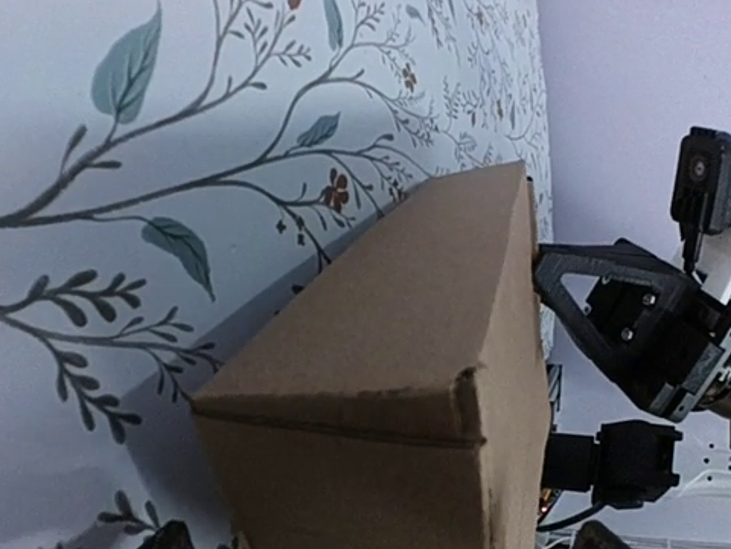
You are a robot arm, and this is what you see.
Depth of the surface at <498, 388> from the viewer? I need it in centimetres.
8.4 cm
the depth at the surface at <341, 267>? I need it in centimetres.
13.6 cm
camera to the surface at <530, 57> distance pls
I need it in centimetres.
53.1 cm
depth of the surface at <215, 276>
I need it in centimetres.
12.6 cm
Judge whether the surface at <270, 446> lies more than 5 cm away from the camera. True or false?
true
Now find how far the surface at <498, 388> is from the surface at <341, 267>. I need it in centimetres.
6.3 cm
